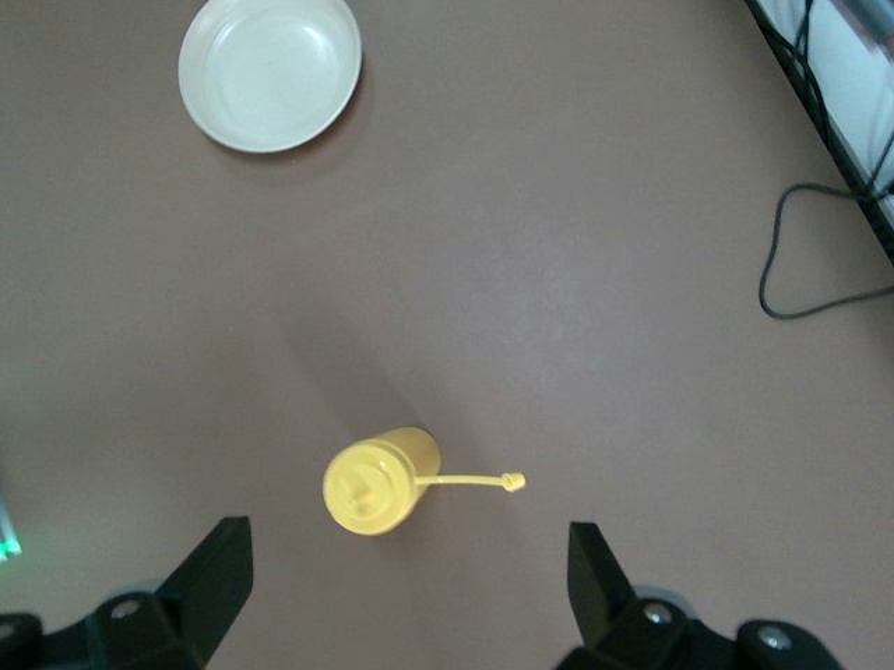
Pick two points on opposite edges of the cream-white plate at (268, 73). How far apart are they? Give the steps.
Real size ≈ 19.7 cm
Edges: (179, 76), (358, 76)
Apparent size = 358 − 179 = 179 px
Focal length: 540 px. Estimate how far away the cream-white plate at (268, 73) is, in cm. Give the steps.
Distance = focal length × real size / apparent size = 540 × 19.7 / 179 = 59.4 cm
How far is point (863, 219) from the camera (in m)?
0.506
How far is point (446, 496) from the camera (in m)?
0.529
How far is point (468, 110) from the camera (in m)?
0.559
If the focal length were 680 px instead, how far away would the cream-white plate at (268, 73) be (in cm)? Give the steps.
Distance = focal length × real size / apparent size = 680 × 19.7 / 179 = 74.8 cm
